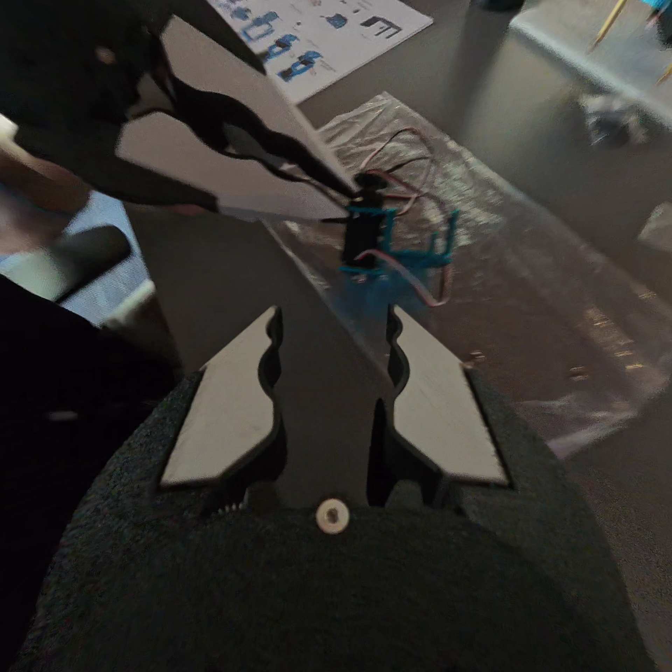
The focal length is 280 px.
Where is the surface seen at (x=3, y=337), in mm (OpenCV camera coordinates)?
(-198, 1, 168)

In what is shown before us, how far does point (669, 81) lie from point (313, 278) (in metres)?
0.361

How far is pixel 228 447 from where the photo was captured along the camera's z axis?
6.8 centimetres

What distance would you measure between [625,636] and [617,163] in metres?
0.316

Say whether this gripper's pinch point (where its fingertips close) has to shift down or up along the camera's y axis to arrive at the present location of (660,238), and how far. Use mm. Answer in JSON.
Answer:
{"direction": "up", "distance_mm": 54}

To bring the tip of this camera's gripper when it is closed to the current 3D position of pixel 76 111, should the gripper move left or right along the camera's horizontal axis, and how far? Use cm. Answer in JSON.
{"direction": "left", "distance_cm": 9.9}

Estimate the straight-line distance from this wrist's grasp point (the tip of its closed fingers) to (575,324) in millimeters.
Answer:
158

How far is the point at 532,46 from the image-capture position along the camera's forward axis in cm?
28.2

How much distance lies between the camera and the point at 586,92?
255mm

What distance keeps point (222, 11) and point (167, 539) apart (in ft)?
1.641

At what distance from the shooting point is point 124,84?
0.119 metres

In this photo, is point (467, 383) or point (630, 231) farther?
point (630, 231)

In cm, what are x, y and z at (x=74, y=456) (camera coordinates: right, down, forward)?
(-16.3, 7.5, 17.6)

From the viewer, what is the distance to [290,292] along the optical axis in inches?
8.00

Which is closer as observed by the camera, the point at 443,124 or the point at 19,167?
the point at 19,167

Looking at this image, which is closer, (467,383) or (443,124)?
(467,383)

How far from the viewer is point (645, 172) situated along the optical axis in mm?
220

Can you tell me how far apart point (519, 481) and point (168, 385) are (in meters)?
0.312

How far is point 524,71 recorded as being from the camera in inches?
10.62

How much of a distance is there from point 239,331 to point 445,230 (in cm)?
16.9

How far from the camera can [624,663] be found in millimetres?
39

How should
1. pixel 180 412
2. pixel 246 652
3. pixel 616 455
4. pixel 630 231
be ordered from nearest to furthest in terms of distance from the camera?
pixel 246 652 < pixel 180 412 < pixel 616 455 < pixel 630 231

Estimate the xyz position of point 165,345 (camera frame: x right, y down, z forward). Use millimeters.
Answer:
(-211, 12, 348)

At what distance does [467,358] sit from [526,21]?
37.1 cm

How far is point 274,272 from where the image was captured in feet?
0.687

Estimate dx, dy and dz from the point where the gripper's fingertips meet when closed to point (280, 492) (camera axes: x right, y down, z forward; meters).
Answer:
(-0.031, 0.103, 0.007)

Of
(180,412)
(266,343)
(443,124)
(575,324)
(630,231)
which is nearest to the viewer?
(180,412)
